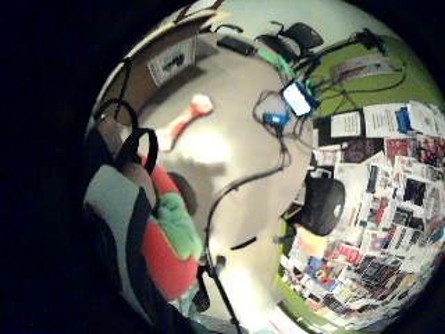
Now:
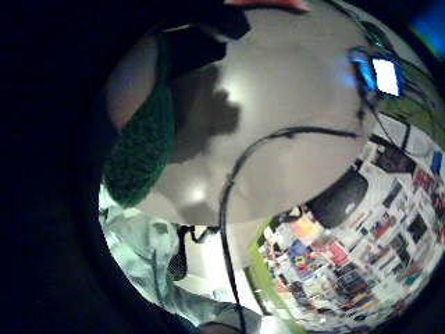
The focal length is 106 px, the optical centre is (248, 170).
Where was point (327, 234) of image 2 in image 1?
[332, 240]
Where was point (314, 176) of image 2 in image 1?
[261, 208]
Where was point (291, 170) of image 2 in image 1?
[236, 212]
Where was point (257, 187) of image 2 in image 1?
[219, 227]
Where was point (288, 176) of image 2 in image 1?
[236, 216]
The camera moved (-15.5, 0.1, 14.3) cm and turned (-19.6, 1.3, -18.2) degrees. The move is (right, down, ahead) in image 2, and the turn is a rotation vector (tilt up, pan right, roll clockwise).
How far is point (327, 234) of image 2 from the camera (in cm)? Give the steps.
In image 1: (332, 240)
Lens distortion: too large to triangulate
Depth by eye ~ 64.6 cm
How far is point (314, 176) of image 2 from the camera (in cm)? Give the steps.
In image 1: (261, 208)
Lens distortion: too large to triangulate
Depth by eye ~ 23.7 cm
